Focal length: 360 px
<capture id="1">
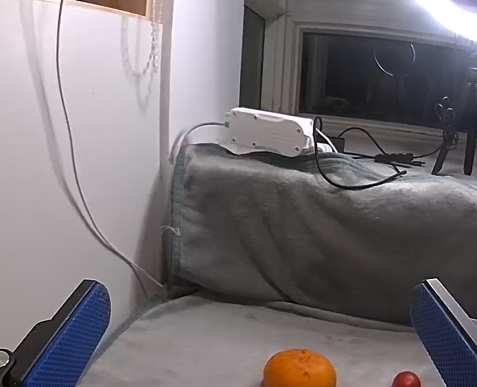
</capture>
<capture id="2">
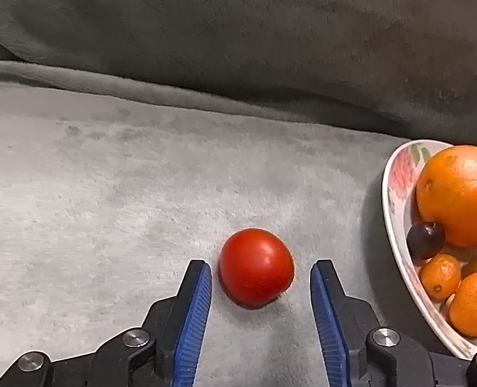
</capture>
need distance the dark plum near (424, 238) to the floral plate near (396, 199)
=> roughly 29 mm
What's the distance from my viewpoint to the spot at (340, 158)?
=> roughly 237 mm
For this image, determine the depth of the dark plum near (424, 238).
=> roughly 179 mm
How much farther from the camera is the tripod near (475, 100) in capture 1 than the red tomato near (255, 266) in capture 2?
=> 301 mm
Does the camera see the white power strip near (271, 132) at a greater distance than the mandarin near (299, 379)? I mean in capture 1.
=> yes
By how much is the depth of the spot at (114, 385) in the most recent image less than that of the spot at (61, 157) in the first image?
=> 257 mm
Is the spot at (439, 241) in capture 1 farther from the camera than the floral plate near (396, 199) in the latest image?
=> yes
